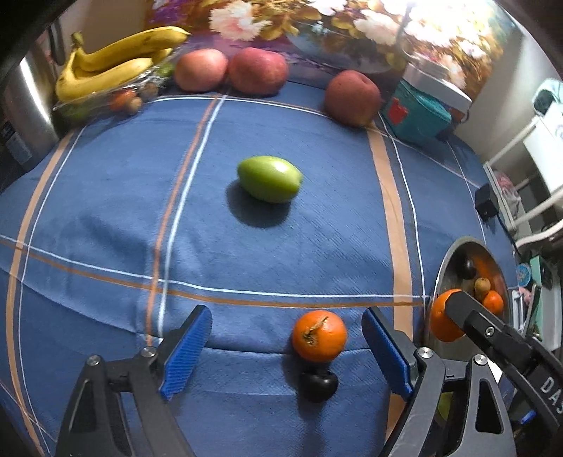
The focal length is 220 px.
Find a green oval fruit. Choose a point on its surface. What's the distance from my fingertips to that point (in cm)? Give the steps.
Where the fingertips would meet: pixel (284, 303), depth: about 13.1 cm
Green oval fruit: pixel (270, 178), depth: about 15.3 cm
Forward = object depth - fingertip depth = 15.3 - 13.1 = 2.2 cm
Right of the fingertips: about -1.1 cm
Down from the fingertips: about -8.6 cm
Distance = sqrt(forward^2 + right^2 + down^2) = sqrt(2.2^2 + (-1.1)^2 + (-8.6)^2) = 8.9 cm
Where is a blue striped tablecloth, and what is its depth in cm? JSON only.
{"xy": [105, 210], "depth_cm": 14.1}
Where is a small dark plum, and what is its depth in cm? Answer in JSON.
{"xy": [317, 385], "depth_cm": 12.1}
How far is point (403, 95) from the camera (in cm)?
22.0
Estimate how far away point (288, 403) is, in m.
0.128
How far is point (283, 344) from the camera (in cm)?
14.2
